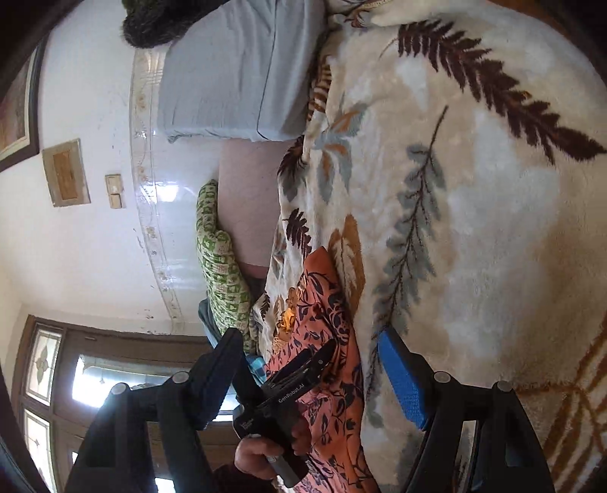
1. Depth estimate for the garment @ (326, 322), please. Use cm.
29.3 centimeters
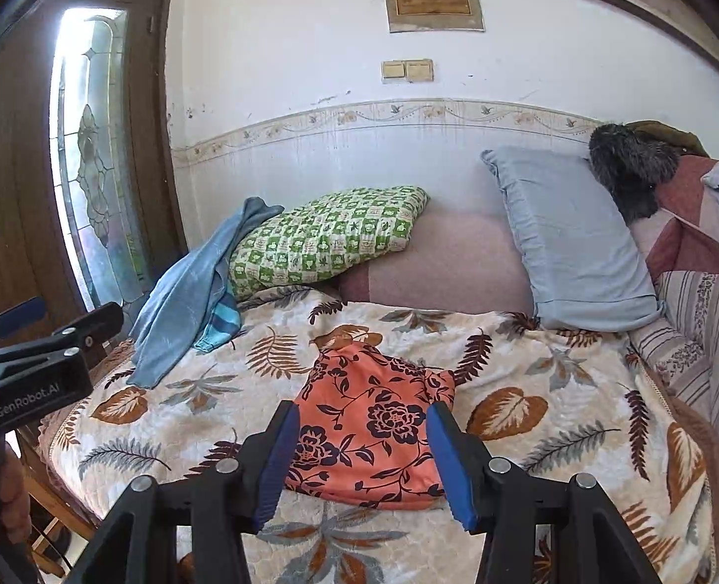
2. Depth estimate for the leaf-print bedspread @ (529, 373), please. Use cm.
51.3 centimeters
